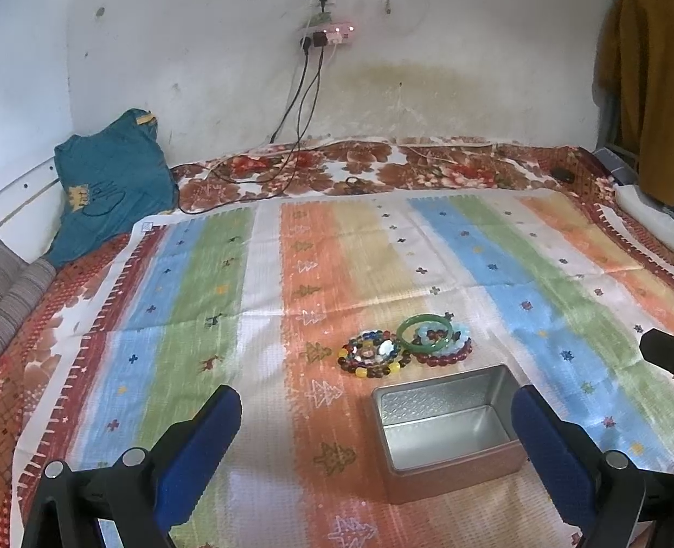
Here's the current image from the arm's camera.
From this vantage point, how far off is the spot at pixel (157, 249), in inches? 26.6
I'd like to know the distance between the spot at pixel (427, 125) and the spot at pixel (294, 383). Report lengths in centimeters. 101.9
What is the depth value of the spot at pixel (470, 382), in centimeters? 30.4
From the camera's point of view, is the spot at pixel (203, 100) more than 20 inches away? yes
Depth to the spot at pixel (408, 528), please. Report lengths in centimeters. 22.1
